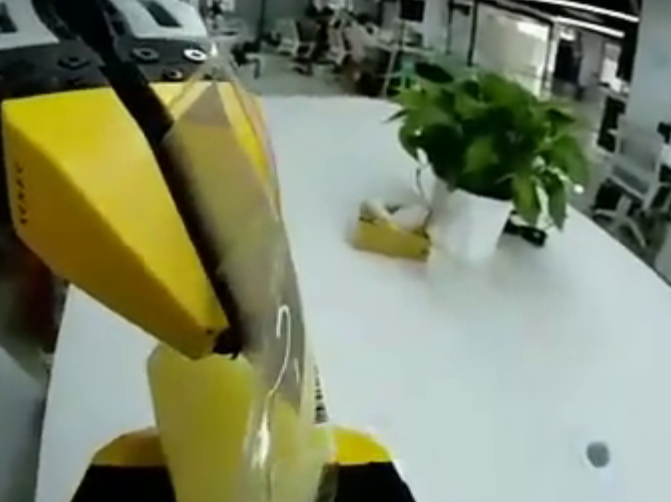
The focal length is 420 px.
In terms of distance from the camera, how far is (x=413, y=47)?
5432 mm

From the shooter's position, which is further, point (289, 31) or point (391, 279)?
point (289, 31)

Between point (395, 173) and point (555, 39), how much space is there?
5.655 metres

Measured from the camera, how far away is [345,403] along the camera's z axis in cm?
45.0

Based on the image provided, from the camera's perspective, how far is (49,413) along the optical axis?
348mm

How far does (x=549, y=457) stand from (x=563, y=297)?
1.174ft

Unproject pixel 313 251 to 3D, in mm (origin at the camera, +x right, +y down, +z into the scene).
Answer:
(-36, 0, 703)

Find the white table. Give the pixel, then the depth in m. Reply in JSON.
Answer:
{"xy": [481, 369], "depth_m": 0.519}

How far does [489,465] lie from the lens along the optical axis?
39.5 centimetres

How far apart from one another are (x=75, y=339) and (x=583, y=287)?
2.822 ft

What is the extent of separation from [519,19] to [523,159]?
597.6cm

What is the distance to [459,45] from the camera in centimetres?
556.6

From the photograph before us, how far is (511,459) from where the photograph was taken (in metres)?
0.403

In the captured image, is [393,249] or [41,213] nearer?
[41,213]

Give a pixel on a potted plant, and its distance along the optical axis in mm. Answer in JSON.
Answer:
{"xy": [481, 157], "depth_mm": 577}

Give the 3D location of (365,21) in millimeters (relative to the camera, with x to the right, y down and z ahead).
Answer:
(591, -3388, 5640)

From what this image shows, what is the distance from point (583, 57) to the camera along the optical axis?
15.117ft

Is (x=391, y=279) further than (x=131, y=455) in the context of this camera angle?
Yes

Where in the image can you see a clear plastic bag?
(273,345)

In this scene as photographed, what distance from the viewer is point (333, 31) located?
5.467m

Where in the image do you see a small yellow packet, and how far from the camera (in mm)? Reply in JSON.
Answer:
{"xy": [393, 237], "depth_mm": 703}
